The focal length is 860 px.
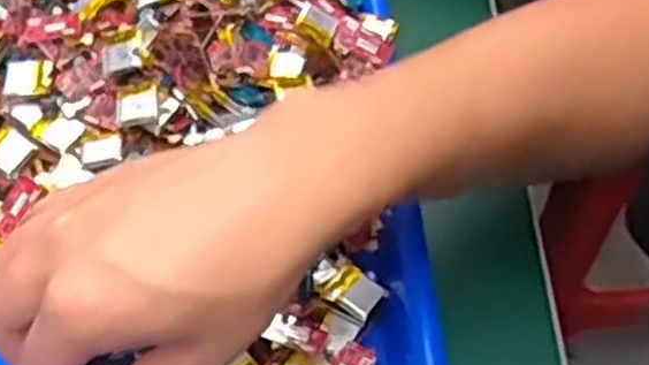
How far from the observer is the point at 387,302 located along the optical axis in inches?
14.61

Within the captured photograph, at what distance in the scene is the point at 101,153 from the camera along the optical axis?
14.63 inches

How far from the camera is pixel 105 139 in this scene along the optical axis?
14.76 inches

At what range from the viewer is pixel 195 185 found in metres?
0.289

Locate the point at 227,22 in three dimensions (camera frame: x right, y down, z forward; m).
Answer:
(-0.046, -0.075, 0.404)

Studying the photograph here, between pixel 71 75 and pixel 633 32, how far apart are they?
0.792 ft

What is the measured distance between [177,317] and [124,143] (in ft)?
0.415

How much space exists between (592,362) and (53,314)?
3.255 feet

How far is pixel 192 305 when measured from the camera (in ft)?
0.907

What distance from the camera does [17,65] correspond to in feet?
1.291

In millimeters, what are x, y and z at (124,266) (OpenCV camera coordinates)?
(-64, 27, 269)

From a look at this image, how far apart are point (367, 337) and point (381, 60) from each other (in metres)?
0.138

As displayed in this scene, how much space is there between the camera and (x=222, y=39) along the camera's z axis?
398 mm

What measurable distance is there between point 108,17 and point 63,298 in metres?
0.194

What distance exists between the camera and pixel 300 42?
41.9 cm

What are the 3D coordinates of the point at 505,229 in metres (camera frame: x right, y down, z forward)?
(0.084, 0.022, 0.412)

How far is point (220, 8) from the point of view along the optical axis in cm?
40.2
